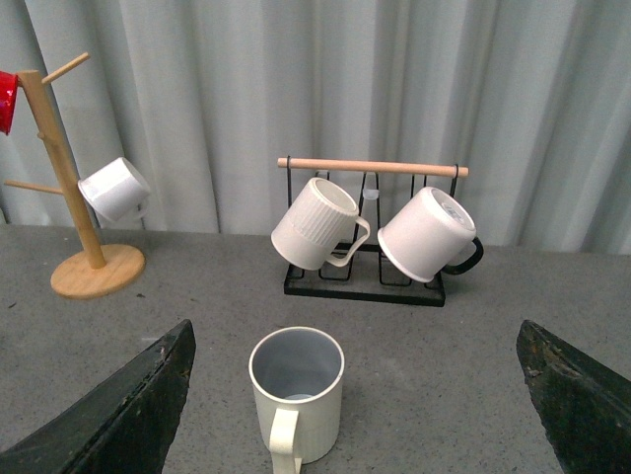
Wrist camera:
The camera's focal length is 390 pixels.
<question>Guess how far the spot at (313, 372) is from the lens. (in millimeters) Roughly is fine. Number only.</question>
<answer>396</answer>
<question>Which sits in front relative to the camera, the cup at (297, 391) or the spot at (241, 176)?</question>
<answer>cup at (297, 391)</answer>
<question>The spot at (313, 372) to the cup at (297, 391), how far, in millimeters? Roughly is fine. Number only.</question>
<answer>35</answer>
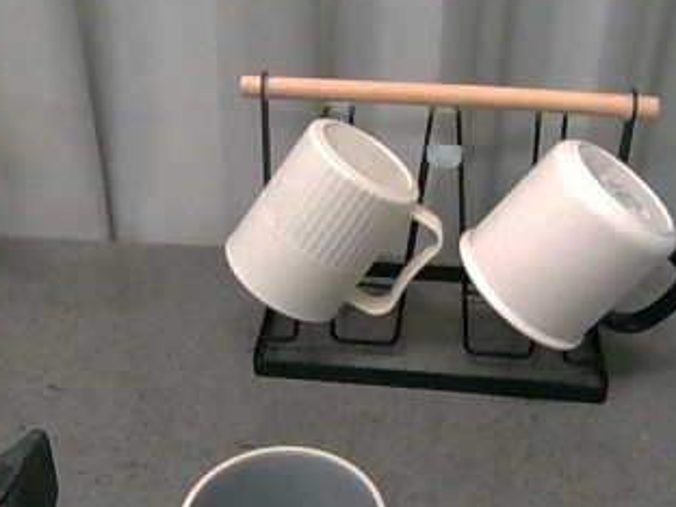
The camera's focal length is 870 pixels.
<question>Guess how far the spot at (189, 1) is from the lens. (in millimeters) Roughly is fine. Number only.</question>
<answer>607</answer>
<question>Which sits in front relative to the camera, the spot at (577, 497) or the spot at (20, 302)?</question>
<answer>spot at (577, 497)</answer>
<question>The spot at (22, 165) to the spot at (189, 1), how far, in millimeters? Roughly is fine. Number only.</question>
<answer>193</answer>
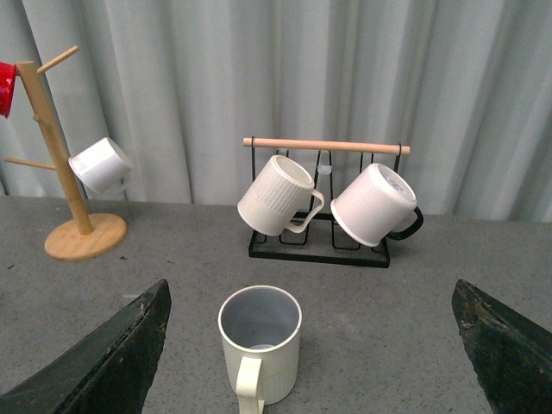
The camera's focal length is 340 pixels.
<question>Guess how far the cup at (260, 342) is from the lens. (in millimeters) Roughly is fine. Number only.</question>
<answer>415</answer>
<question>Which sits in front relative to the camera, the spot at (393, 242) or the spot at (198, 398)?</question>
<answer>spot at (198, 398)</answer>
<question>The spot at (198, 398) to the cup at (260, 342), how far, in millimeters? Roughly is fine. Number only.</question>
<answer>92</answer>
